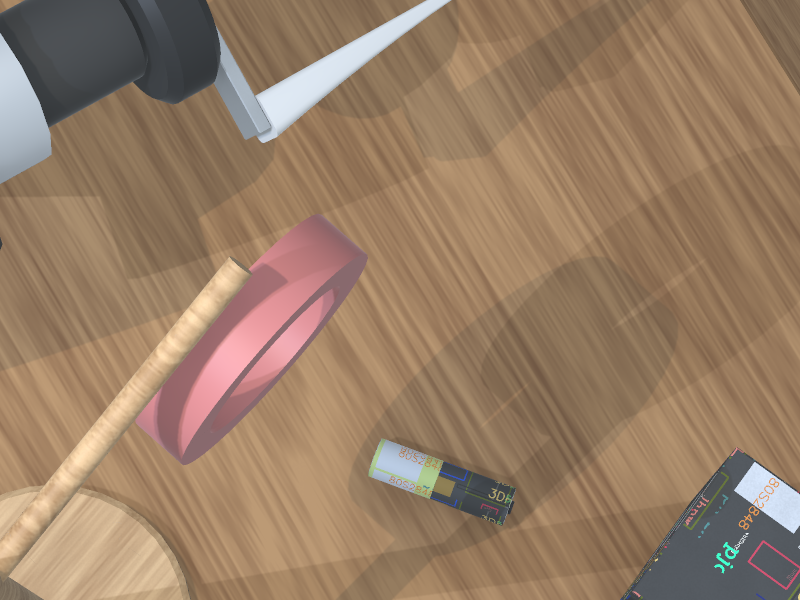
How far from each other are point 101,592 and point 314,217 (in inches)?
11.10

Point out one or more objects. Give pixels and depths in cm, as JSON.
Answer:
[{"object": "battery", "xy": [442, 482], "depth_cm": 151.7}]

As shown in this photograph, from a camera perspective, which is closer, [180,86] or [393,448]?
[180,86]

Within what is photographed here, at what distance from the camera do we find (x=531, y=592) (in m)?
1.527

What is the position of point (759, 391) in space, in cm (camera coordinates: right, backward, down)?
(16.4, -154.1, 4.2)

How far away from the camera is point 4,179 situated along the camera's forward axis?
1330 millimetres

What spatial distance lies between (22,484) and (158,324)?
95 mm

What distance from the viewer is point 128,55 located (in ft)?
4.395

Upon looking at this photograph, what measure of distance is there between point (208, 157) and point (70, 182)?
0.065 metres

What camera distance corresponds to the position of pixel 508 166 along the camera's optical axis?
155.8 cm

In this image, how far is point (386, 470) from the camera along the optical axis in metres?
1.519

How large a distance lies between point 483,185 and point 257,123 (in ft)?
0.713

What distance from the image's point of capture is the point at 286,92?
136.5 centimetres

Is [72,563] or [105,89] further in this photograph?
[72,563]

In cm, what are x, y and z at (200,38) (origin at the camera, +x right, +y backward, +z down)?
(-7.9, -133.4, -10.3)

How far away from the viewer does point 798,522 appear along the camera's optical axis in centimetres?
131.1

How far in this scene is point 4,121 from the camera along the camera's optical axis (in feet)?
4.293
